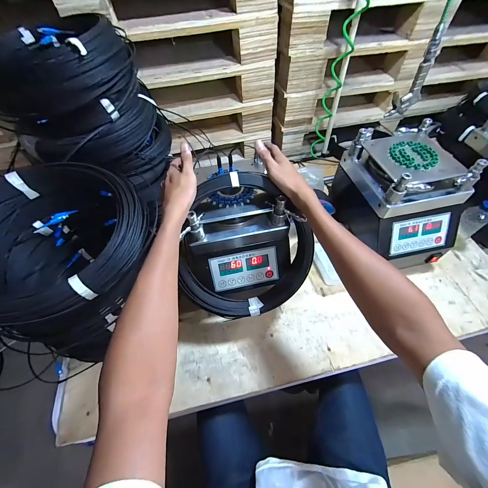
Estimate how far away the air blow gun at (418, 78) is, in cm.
55.8
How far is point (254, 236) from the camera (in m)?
0.468
